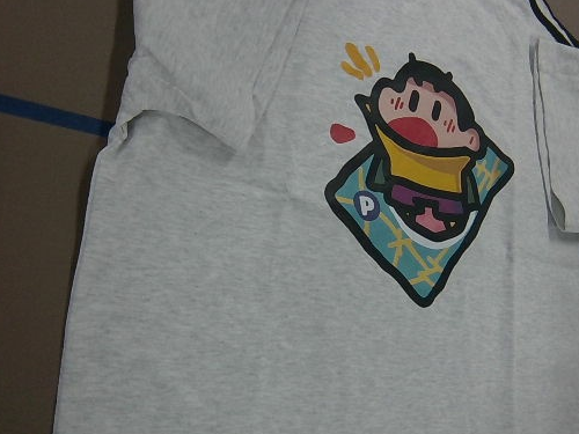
- How far back from the lens is the spot at pixel x=519, y=31 (centimeters)? Roughly is fine.
- 55 centimetres.
- does the spot at pixel x=495, y=4 sit closer to the lens than the spot at pixel x=81, y=144 does
Write 1 for yes and 0 for no.
- 0
- What is the distance between the camera and the spot at pixel x=65, y=255 (centimeters)? Roughly is fine.
- 31 centimetres.
- distance the spot at pixel x=65, y=255 and the spot at pixel x=81, y=144
Use centimeters. Roughly is fine.
- 7 centimetres.
- Find the depth of the spot at pixel x=349, y=151. Use centimeters. Roughly is fine.
- 42 centimetres.
- In three-dimensional space, how far apart are the spot at pixel x=59, y=421 and the spot at pixel x=146, y=295 (centimeters)? Roughly is fine.
- 8 centimetres.
- does the spot at pixel x=146, y=295 exceed 50 centimetres in distance from the camera
Write 1 for yes and 0 for no.
- 0
